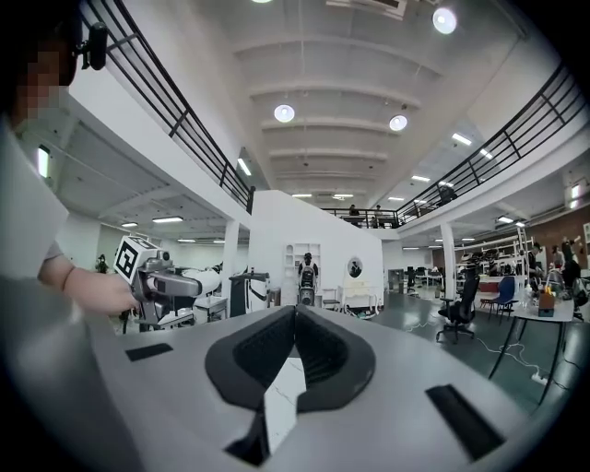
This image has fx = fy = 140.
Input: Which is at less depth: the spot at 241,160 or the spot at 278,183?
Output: Comparing the spot at 241,160 with the spot at 278,183, the nearer to the camera is the spot at 241,160.
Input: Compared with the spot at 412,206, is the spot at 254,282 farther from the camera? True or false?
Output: false
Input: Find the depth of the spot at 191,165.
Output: The distance from the camera to the spot at 191,165 is 1.66 meters.
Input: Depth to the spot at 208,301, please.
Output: The spot at 208,301 lies at roughly 2.28 meters from the camera.
